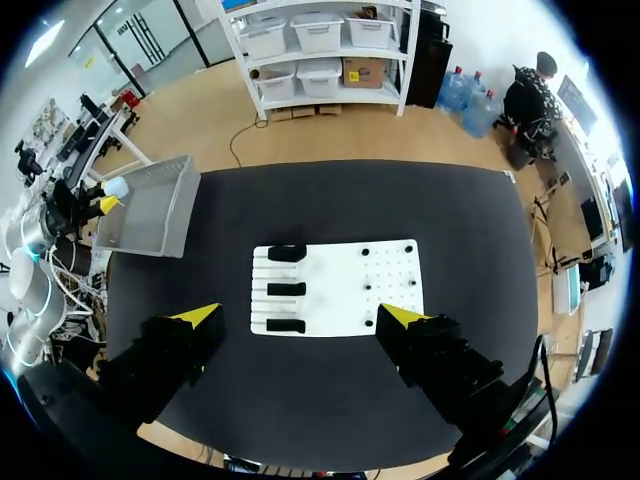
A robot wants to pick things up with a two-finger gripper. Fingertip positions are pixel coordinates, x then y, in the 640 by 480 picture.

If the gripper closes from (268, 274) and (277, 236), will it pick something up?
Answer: Yes

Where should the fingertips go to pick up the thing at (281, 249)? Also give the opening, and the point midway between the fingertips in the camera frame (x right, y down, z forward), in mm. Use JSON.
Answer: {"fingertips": [[288, 269], [290, 243]], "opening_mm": 47, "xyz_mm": [-31, 39, 359]}

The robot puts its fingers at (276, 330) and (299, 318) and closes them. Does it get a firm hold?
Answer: No

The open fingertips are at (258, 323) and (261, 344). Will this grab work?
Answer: No

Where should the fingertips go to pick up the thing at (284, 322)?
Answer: [[287, 337], [288, 311]]

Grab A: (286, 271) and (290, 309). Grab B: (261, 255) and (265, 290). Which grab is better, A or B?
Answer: A

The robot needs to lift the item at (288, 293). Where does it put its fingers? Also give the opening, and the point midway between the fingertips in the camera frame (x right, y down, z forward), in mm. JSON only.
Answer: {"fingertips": [[288, 278], [288, 302]], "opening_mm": 41, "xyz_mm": [-31, 94, 339]}

